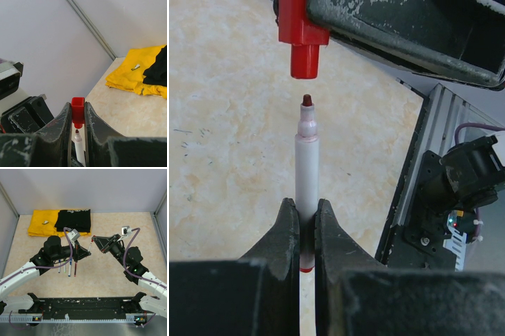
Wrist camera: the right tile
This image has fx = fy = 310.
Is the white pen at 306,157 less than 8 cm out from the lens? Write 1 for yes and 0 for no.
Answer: 0
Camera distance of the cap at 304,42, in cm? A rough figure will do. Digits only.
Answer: 9
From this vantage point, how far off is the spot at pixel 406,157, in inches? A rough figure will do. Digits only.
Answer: 23
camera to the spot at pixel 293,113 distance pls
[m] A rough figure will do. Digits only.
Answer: 0.51
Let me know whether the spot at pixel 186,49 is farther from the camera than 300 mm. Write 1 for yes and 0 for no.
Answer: 1
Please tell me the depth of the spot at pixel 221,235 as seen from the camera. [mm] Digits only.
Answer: 374
